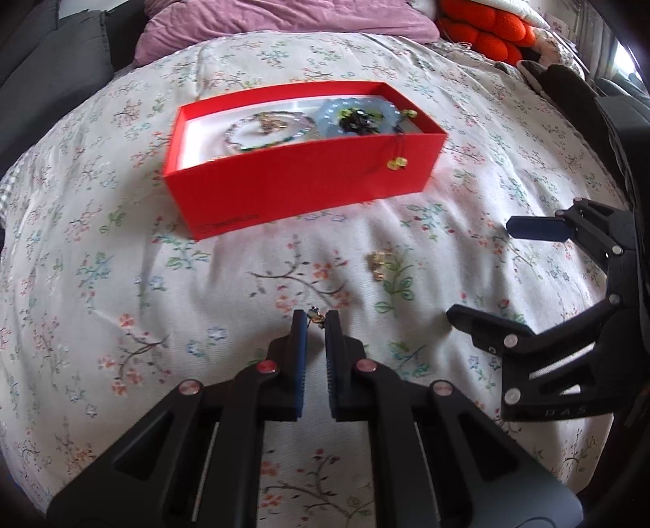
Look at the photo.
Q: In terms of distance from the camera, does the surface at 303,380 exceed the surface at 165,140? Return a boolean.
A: False
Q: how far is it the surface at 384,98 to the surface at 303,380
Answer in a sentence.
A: From the surface at 384,98 to the surface at 303,380 it is 22.4 cm.
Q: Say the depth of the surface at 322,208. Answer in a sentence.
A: Relative to the camera, the surface at 322,208 sits at a depth of 16.6 cm.
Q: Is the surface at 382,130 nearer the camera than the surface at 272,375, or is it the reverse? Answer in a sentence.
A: Between the surface at 382,130 and the surface at 272,375, the one more in the foreground is the surface at 272,375.
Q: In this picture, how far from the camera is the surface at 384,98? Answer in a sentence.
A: The surface at 384,98 has a depth from the camera of 18.6 cm.
